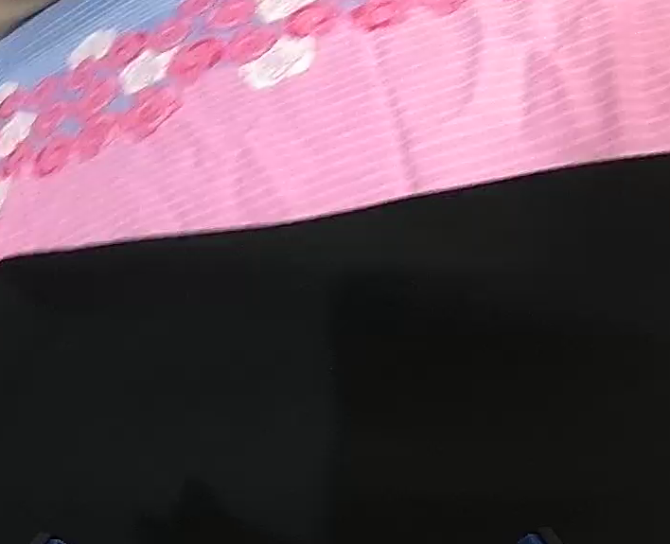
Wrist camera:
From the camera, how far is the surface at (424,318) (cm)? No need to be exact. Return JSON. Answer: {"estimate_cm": 19}
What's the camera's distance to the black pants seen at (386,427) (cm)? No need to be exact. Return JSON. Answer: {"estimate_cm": 17}
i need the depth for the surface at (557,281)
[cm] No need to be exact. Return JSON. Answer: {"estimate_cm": 18}
